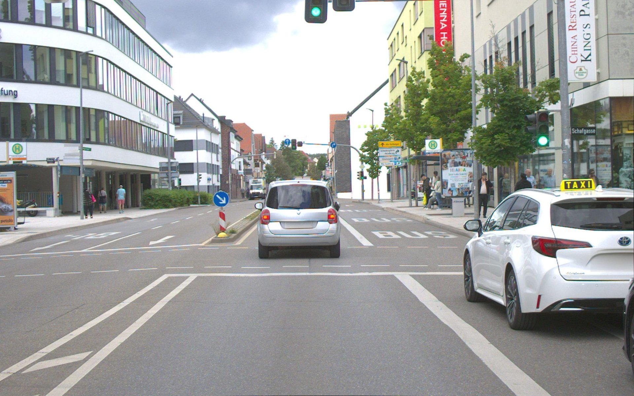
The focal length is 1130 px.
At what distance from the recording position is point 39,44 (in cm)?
7110

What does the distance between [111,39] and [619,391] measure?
73.0 meters

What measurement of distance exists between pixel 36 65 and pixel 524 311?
6756 cm

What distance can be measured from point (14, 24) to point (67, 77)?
5438 mm

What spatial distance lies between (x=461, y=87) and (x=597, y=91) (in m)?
11.9

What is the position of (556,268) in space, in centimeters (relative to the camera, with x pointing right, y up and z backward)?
(228, -70, -1067)

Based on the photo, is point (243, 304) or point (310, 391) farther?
point (243, 304)

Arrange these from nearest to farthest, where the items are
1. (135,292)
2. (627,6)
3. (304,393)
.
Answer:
(304,393)
(135,292)
(627,6)

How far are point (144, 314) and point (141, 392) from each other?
4.83 m

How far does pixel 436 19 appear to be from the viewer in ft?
257

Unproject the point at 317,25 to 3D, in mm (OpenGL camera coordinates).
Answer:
(57, 3713, -25126)

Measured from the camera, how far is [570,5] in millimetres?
32092

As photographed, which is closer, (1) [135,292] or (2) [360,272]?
(1) [135,292]

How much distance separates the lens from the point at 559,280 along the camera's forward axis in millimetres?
10646

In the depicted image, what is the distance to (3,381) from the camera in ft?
28.1

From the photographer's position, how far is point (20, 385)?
8496 mm

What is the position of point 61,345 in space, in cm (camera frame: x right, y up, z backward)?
(-235, -140, -1049)

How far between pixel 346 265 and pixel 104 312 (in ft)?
26.3

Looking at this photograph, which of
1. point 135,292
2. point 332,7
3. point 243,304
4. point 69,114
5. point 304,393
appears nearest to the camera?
point 304,393

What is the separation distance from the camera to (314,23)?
983 inches

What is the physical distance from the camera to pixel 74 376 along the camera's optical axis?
8908 millimetres

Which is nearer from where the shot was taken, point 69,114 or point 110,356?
point 110,356

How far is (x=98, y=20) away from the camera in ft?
252
